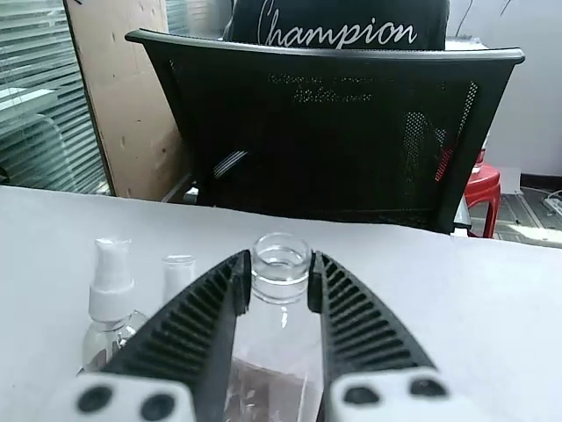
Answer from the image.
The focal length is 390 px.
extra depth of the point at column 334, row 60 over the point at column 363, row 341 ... 38 cm.
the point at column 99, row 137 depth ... 109 cm.
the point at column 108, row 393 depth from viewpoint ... 7 cm.
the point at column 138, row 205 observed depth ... 56 cm.
